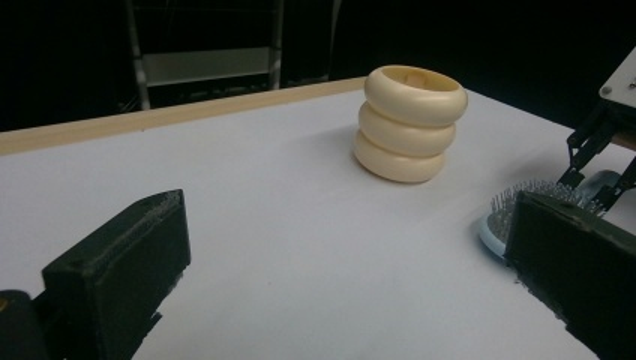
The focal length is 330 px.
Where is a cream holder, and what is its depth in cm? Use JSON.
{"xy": [414, 107], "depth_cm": 29.3}
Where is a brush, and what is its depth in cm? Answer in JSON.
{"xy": [495, 221], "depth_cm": 27.7}
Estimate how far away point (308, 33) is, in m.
2.355
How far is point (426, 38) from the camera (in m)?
1.012
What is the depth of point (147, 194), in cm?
27.9
